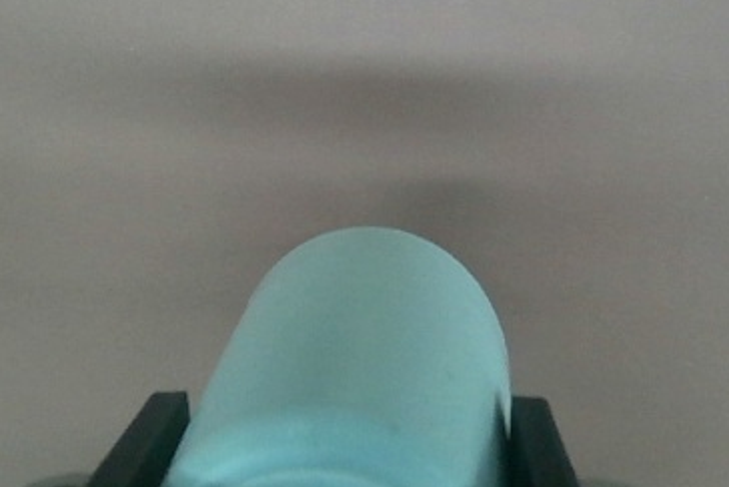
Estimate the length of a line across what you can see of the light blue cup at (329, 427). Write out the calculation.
Physical span: about 5.6 cm
Edge pixels: (189, 427), (505, 427)
Span in pixels = 505 - 189 = 316 px
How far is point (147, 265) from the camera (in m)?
0.378
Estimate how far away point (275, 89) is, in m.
0.357
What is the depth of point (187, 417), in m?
0.152
